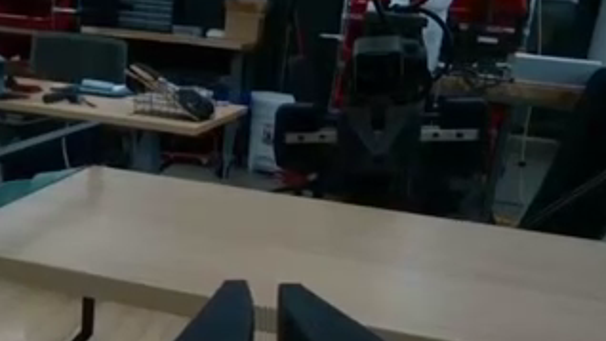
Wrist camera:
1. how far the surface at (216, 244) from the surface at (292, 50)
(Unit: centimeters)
Approximately 486.4 cm.
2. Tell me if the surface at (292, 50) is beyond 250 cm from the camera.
Yes
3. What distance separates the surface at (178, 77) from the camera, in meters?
Somewhere near 4.917 m.
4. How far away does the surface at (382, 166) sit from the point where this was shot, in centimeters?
It's about 56.1 cm away.
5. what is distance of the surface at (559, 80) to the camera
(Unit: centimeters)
Looks like 251.9 cm.
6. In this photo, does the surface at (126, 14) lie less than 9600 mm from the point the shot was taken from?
Yes
